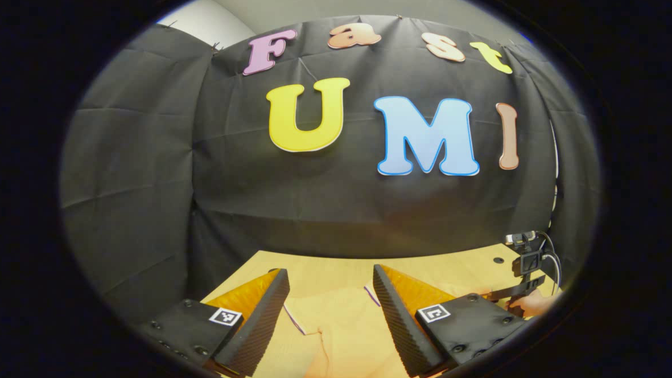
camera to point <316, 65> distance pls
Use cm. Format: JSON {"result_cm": 38.1}
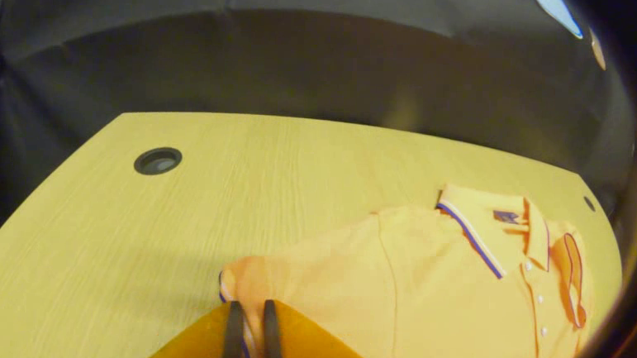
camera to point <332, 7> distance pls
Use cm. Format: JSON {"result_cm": 26.9}
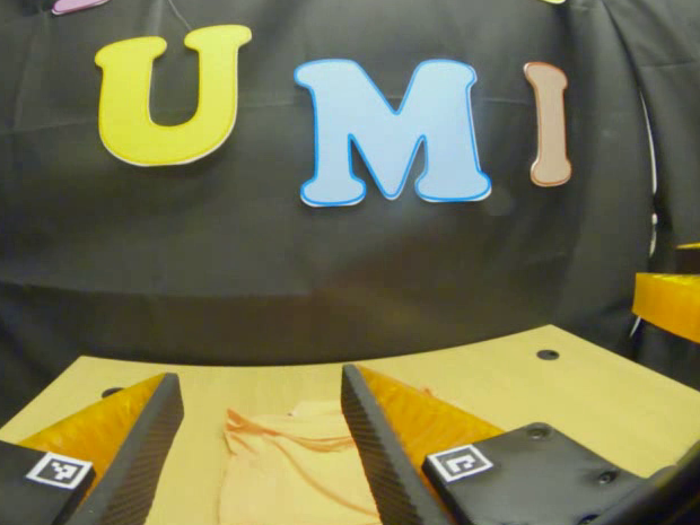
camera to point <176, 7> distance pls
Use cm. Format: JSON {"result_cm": 51.4}
